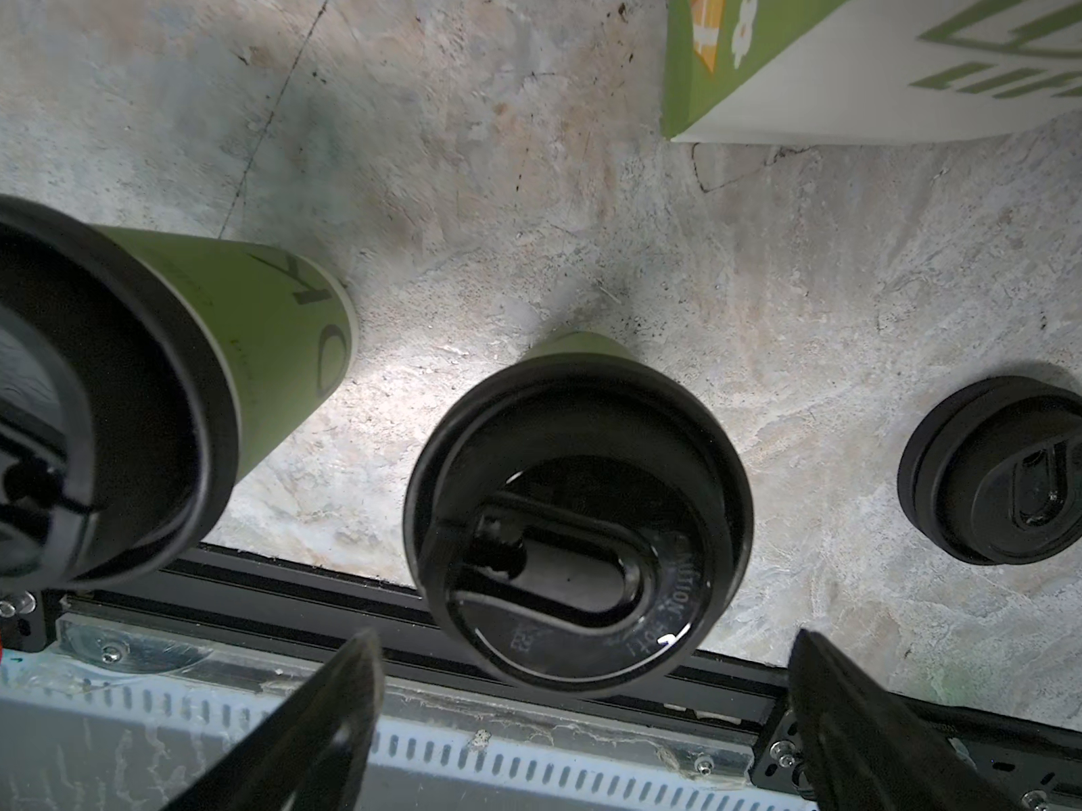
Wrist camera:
the black lid at pixel 577,508 span across	3.1 inches.
